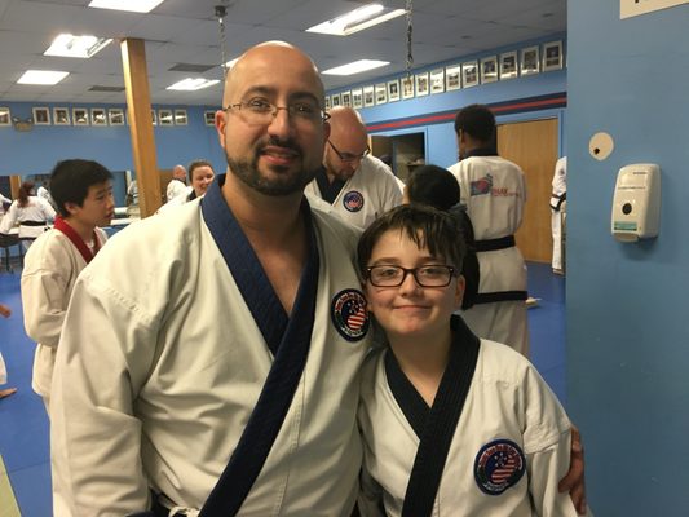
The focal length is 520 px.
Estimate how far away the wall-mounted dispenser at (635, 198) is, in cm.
160.0
